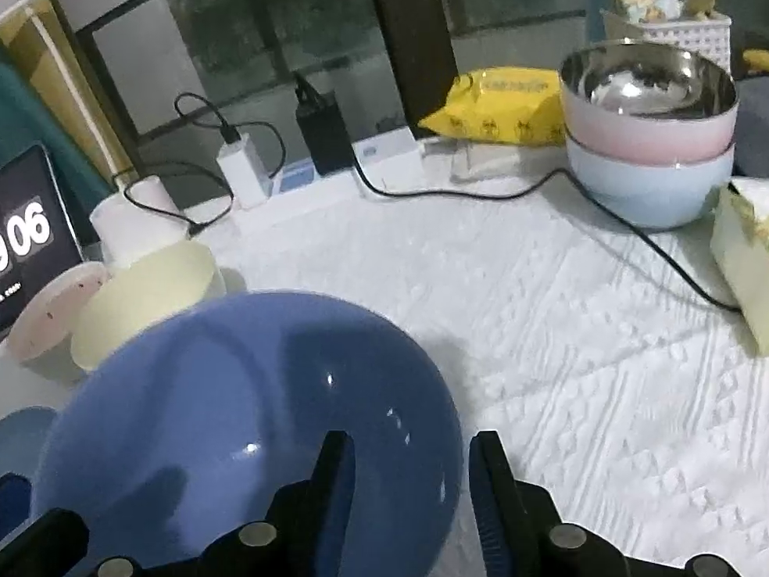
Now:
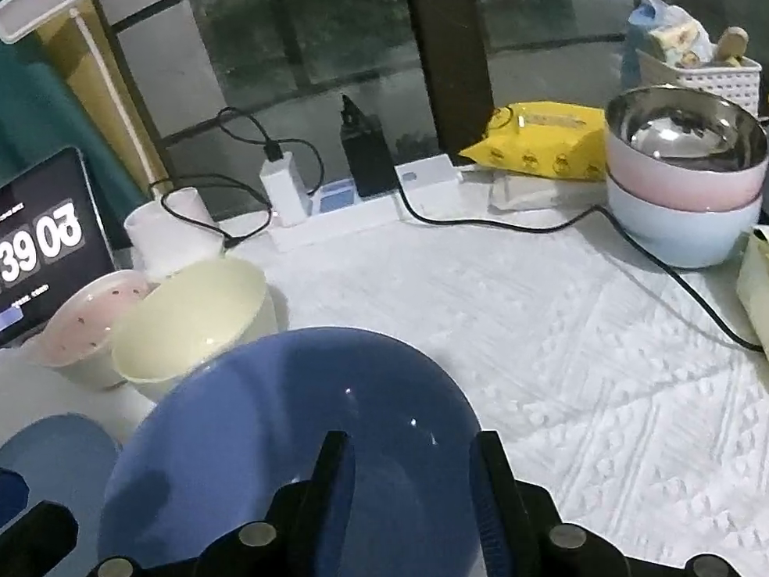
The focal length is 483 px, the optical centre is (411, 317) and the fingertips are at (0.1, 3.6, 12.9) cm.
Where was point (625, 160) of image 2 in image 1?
[585, 118]
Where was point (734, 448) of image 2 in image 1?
[710, 418]
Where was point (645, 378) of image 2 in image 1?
[612, 345]
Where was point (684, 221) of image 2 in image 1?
[651, 178]
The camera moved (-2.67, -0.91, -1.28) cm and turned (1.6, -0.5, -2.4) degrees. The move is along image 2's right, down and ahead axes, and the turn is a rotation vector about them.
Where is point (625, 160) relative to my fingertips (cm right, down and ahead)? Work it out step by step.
In image 1: (585, 118)
Lens distortion: too large to triangulate
Depth by eye ≈ 26.6 cm
Right of the camera ≈ 13.2 cm
Down from the camera ≈ -9.7 cm
From the fingertips = (right, down, depth) − fingertips = (13.2, -9.7, 26.6) − (0.1, 3.6, 12.9) = (13.1, -13.3, 13.7) cm
Would closing now pinch that exact spot? no
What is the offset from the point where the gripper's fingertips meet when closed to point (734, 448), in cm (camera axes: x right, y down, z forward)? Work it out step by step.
In image 1: (710, 418)
Lens distortion: too large to triangulate
Depth by eye ≈ 20.6 cm
Right of the camera ≈ 17.0 cm
Down from the camera ≈ 6.9 cm
From the fingertips = (right, down, depth) − fingertips = (17.0, 6.9, 20.6) − (0.1, 3.6, 12.9) = (16.9, 3.3, 7.7) cm
Would closing now pinch that exact spot? no
